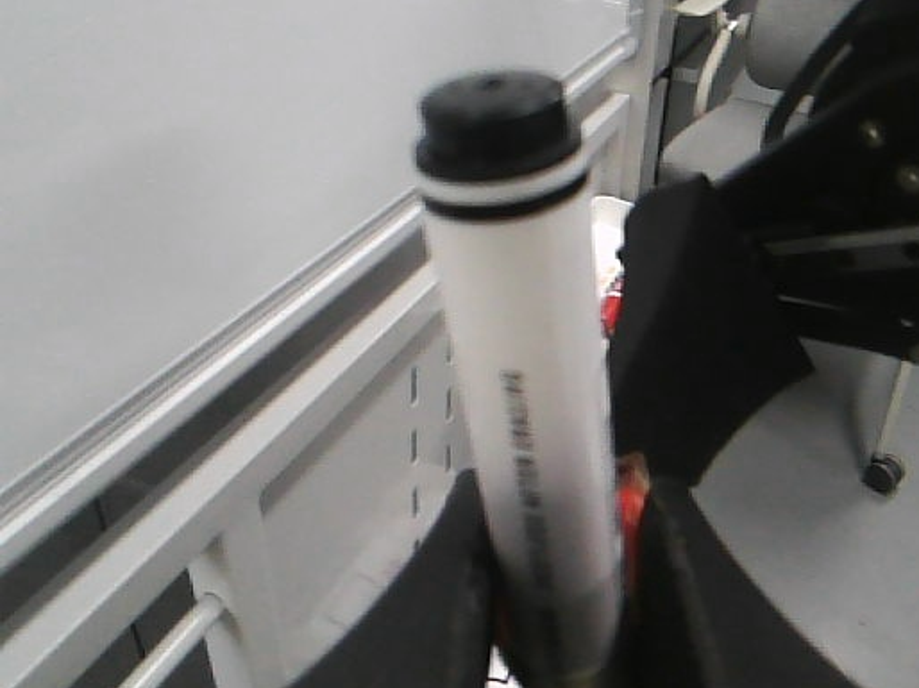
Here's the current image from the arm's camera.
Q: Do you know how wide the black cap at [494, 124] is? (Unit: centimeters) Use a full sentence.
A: For the black cap at [494, 124], the width is 1.3 cm.
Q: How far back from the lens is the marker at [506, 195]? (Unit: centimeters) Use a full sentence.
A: Relative to the camera, the marker at [506, 195] sits at a depth of 7.6 cm.
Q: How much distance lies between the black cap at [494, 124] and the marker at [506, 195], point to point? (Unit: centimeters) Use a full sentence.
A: Measured in 3D, the distance from the black cap at [494, 124] to the marker at [506, 195] is 0.6 cm.
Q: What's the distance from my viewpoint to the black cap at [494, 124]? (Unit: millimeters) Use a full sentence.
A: The black cap at [494, 124] is at a depth of 73 mm.
